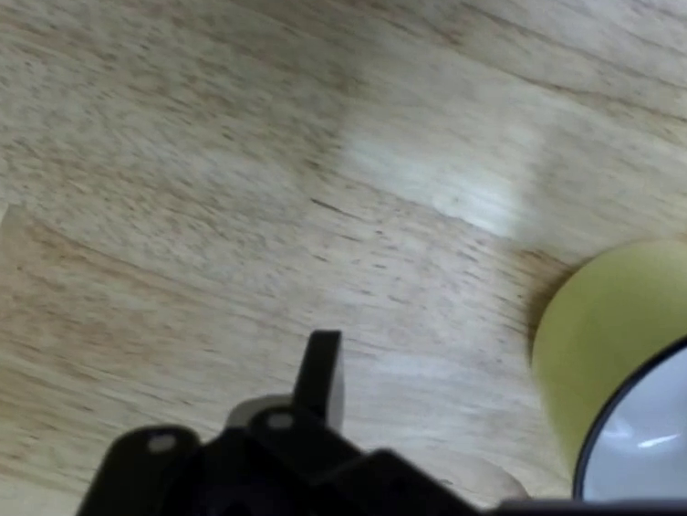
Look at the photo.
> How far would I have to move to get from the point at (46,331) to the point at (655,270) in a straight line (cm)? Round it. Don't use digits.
Twenty-one centimetres
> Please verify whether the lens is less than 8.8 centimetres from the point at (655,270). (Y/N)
N
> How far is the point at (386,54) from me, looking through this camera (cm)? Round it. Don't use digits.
Twenty-two centimetres
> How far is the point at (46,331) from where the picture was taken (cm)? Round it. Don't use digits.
Twenty-five centimetres
